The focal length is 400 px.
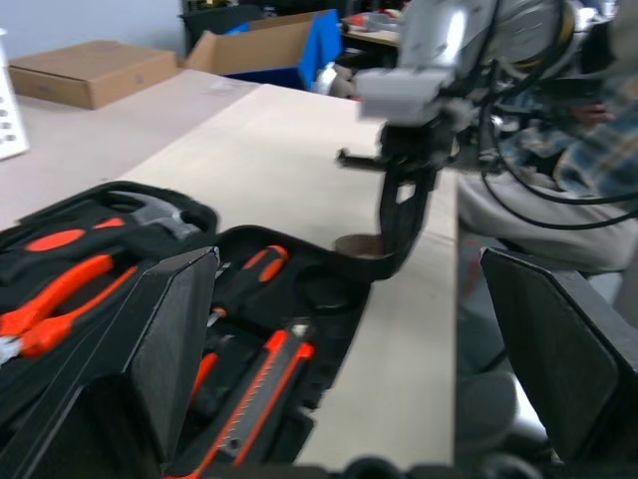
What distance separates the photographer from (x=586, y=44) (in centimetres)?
31.6

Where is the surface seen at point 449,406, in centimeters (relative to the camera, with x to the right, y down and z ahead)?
(8.5, 11.0, 25.7)

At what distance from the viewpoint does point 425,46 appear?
272 millimetres

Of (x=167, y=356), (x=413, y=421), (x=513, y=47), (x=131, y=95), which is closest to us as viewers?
(x=167, y=356)

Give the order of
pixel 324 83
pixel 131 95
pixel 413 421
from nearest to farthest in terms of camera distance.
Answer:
pixel 413 421
pixel 131 95
pixel 324 83

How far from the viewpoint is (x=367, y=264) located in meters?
0.290

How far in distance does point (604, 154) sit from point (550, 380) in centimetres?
109.9

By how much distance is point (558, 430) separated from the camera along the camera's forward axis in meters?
0.072

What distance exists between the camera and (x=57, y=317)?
0.251 metres

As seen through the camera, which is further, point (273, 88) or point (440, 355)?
point (273, 88)

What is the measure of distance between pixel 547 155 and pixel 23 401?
114.9cm

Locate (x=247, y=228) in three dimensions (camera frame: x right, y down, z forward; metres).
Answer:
(-0.062, -0.010, 0.344)

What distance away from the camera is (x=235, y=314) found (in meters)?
0.275

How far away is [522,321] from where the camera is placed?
0.081 meters

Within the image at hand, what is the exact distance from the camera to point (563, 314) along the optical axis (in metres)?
0.069

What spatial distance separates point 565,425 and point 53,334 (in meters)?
0.262

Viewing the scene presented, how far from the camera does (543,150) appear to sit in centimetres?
103.5

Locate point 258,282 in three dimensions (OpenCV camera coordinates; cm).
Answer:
(-4.6, 3.3, 30.2)

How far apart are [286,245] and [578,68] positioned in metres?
0.288

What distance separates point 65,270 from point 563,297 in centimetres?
30.7

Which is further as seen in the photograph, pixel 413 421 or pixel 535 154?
pixel 535 154

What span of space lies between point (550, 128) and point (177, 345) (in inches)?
48.81
